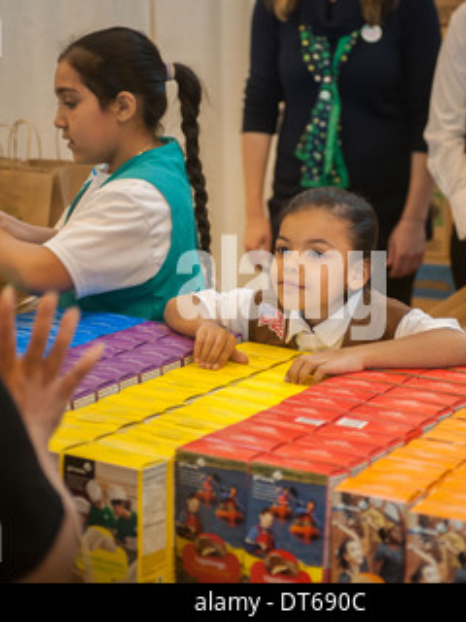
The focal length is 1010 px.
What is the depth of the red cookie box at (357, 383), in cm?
171.2
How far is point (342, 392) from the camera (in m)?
1.651
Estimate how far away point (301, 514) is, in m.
1.257
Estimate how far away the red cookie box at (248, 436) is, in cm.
138.1
